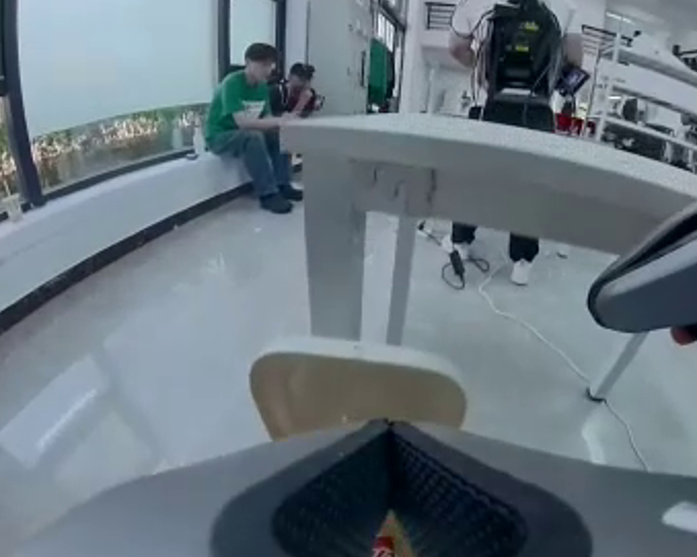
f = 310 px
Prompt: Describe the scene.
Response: A pale table stands in a bright room with a shiny light floor, with a cable running across it. Two people sit on a ledge by the windows, and another person stands behind the table. Parts of the gripper show at the bottom of the view.

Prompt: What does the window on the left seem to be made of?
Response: Glass in a dark frame

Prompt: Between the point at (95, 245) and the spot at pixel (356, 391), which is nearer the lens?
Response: the spot at pixel (356, 391)

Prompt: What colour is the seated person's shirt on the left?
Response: The shirt is green.

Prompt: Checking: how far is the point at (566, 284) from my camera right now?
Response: 55.3 inches

